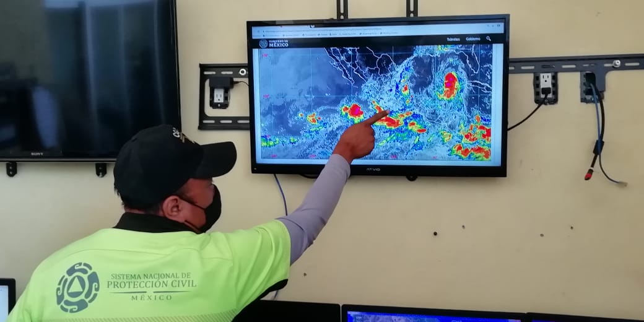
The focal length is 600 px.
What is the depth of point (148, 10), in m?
1.866
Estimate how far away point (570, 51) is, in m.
1.822
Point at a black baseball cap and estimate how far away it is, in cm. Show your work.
Pixel: (166, 164)
Opposite edges: (114, 174), (235, 150)
Apparent span = sqrt((235 - 114)**2 + (174 - 150)**2) = 123 px
True span ~ 28.5 cm
Depth = focal length * true span / apparent span = 600 * 28.5 / 123 = 139.0 cm
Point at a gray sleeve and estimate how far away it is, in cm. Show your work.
Pixel: (316, 206)
Opposite edges: (290, 261), (343, 158)
Apparent span = sqrt((343 - 290)**2 + (261 - 158)**2) = 116 px
True span ~ 28.1 cm
Depth = focal length * true span / apparent span = 600 * 28.1 / 116 = 145.3 cm
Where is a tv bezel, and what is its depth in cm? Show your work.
Pixel: (384, 168)
Opposite edges: (251, 105), (505, 105)
Apparent span = 505 - 251 = 254 px
True span ~ 77.8 cm
Depth = focal length * true span / apparent span = 600 * 77.8 / 254 = 183.8 cm
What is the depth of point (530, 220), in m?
1.873
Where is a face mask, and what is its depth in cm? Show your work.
Pixel: (210, 211)
Opposite edges: (203, 232), (218, 189)
Apparent span = sqrt((218 - 203)**2 + (232 - 189)**2) = 46 px
True span ~ 11.6 cm
Depth = focal length * true span / apparent span = 600 * 11.6 / 46 = 151.3 cm
